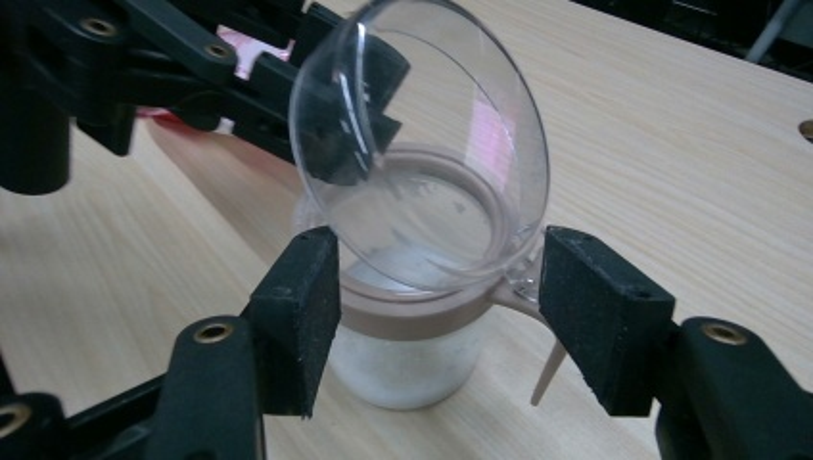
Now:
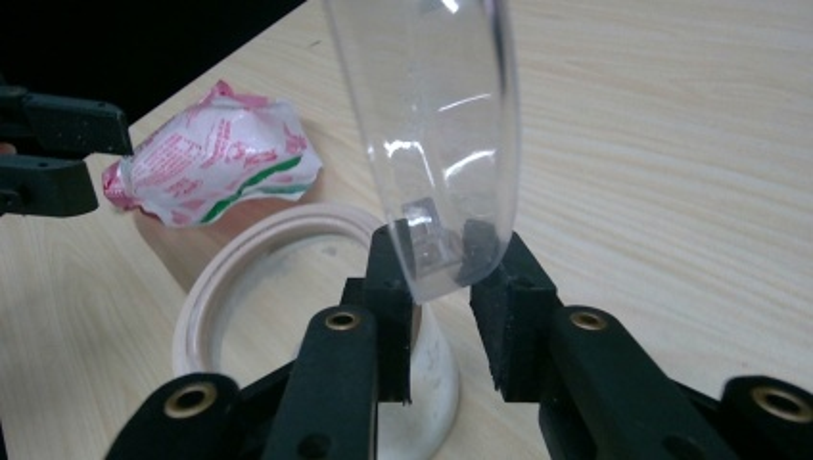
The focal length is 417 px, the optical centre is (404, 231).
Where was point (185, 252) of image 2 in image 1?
[213, 171]
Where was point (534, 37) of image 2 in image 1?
[560, 65]
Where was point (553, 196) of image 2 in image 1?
[579, 195]
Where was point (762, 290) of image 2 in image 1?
[734, 292]
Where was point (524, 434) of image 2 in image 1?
[561, 372]
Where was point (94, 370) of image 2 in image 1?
[107, 267]
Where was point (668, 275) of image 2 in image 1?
[669, 270]
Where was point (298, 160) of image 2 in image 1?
hidden
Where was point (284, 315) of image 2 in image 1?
hidden
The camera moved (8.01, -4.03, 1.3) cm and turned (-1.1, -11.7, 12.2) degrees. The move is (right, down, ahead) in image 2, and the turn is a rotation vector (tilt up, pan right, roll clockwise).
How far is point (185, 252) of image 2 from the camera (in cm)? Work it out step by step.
In image 1: (213, 171)
Lens distortion: small
With the camera's turn undone = (213, 171) rotated by (1.1, 11.7, -12.2) degrees = (299, 198)
Disparity in x = 299 - 185 = 114 px
Pixels from centre = 299 - 404 = -105 px
Depth = (focal length * move right - pixels from centre * move ahead) / disparity = (417 * 8.01 - (-105) * 1.3) / 114 = (3340.17 - (-136.5)) / 114 = 3476.67 / 114 = 30.5 cm
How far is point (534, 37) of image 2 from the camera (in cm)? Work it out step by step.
In image 1: (560, 65)
Lens distortion: small
With the camera's turn undone = (560, 65) rotated by (1.1, 11.7, -12.2) degrees = (622, -3)
Disparity in x = 622 - 534 = 88 px
Pixels from centre = 622 - 404 = 218 px
Depth = (focal length * move right - pixels from centre * move ahead) / disparity = (417 * 8.01 - 218 * 1.3) / 88 = (3340.17 - 283.4) / 88 = 3056.77 / 88 = 34.7 cm
